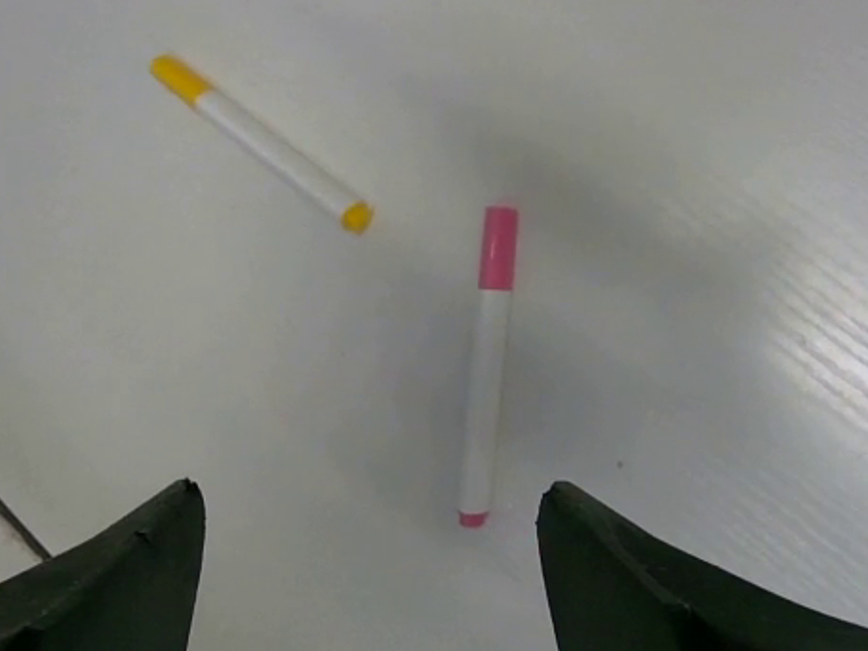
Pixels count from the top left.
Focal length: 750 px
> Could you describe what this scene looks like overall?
Two slim markers with white barrels, one with yellow ends and one with pink ends, lie apart on a pale, slightly shiny surface. Two dark gripper fingers reach in from the bottom corners, and light reflects off the surface on the right.
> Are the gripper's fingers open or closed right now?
The gripper is open, with a wide gap between its two fingers.
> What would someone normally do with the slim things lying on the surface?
They are normally used for drawing, colouring or writing.
> Work out how far the gripper fingertips are from the yellow-ended pen seen at <259, 141>. A rough figure will do.
approx 21 centimeters
